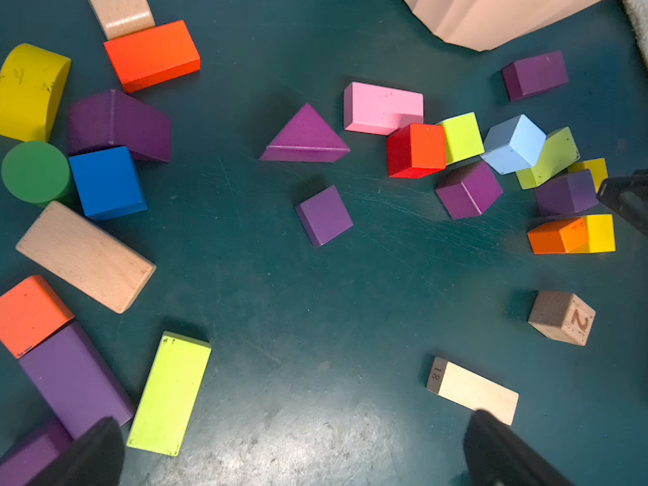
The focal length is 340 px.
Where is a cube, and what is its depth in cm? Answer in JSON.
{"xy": [515, 138], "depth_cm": 26.4}
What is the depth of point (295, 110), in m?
0.247
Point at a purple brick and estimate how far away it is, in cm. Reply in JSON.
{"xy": [67, 370], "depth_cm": 18.5}
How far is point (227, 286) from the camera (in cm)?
22.6
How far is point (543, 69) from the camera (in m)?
0.299
